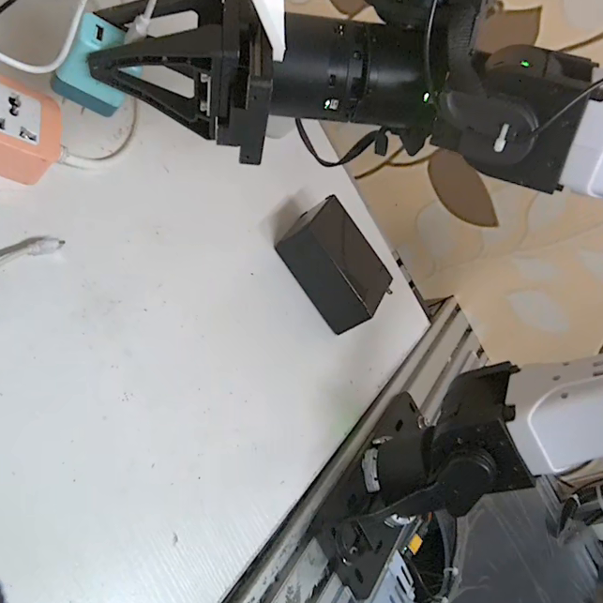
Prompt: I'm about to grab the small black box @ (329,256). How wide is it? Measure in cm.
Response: 10.4

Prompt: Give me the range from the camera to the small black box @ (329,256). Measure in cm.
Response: 55.7

